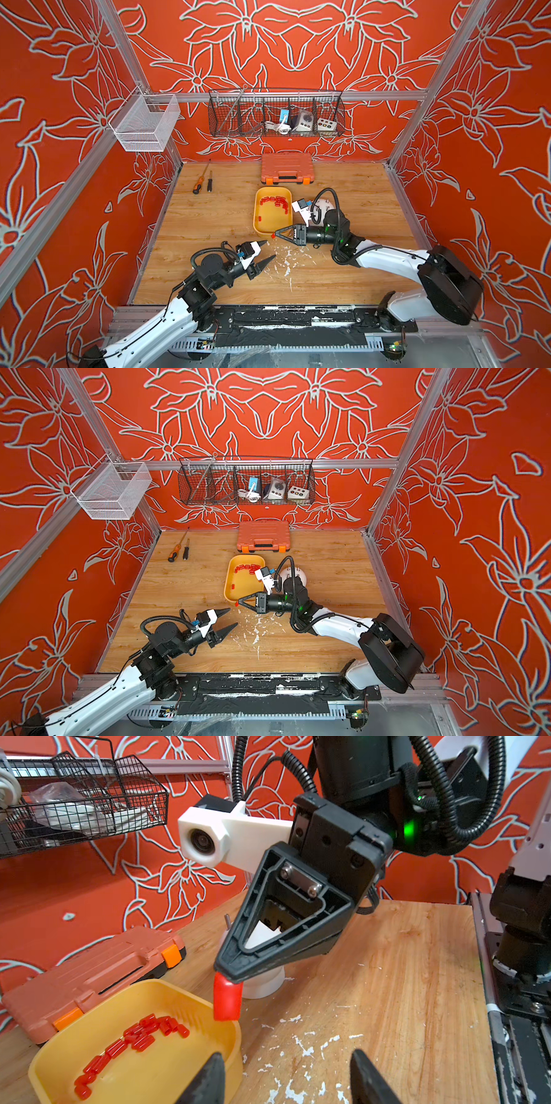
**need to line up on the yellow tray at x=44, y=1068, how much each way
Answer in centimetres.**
left: 28.9, down: 18.0

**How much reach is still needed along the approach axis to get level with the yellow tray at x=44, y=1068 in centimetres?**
11.9

